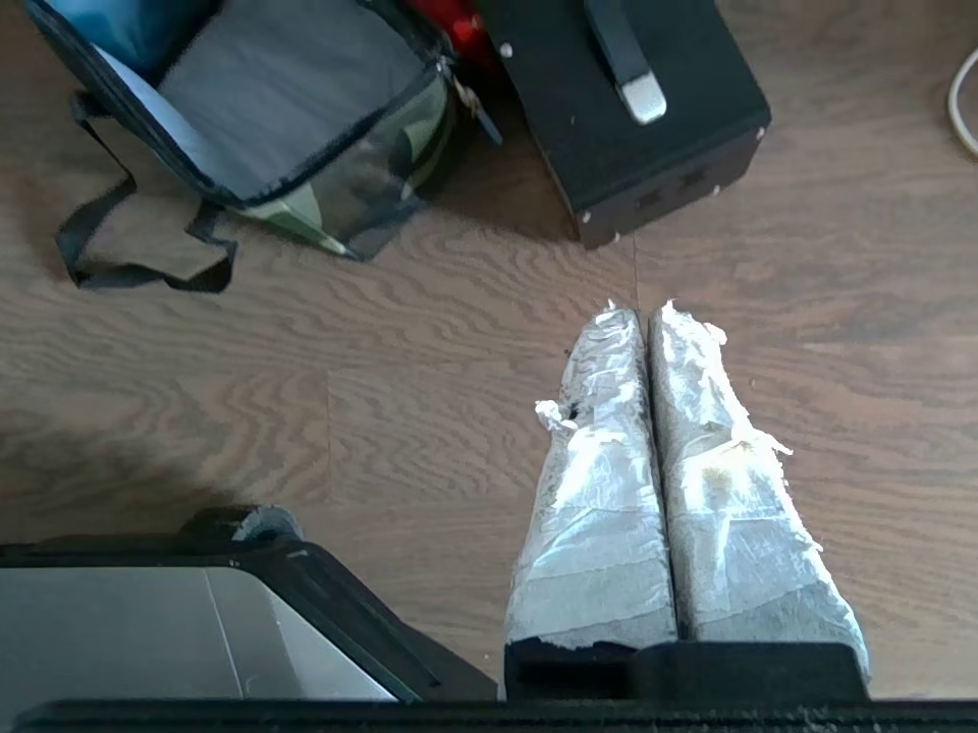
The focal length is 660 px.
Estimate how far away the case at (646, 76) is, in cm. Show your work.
True span: about 16.7 cm
Edges: (529, 127), (734, 38)
Span in the image = sqrt((734 - 529)^2 + (127 - 38)^2) = 223 px
Distance = focal length * true span / span in the image = 660 * 16.7 / 223 = 49.4 cm
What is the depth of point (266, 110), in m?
0.655
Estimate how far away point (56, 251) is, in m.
0.669
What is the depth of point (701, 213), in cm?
62.5
